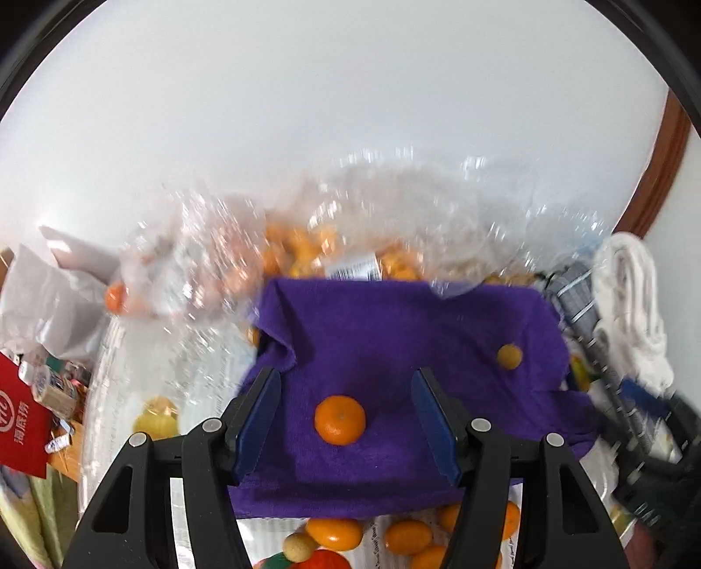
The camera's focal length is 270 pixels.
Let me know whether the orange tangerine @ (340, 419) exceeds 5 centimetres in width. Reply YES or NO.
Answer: NO
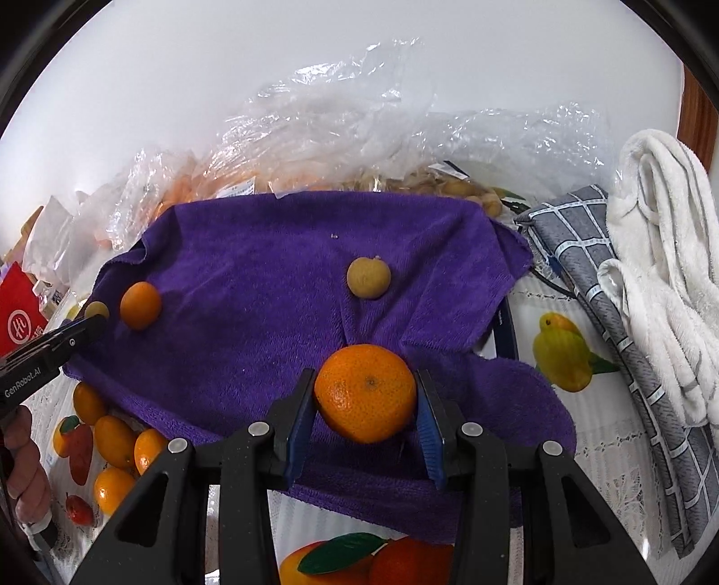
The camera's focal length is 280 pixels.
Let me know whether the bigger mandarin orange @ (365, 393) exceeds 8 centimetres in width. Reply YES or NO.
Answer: NO
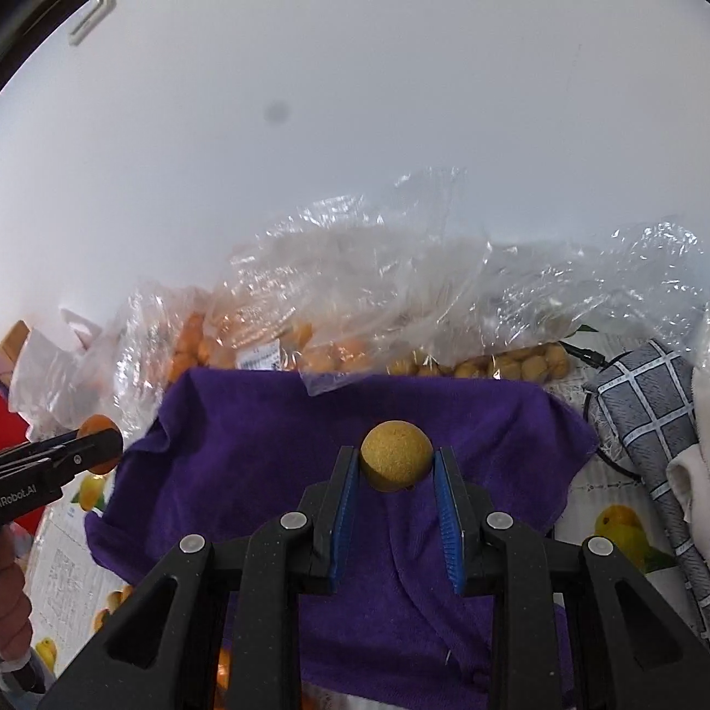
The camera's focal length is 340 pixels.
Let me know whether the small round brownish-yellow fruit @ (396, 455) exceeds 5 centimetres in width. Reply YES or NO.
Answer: NO
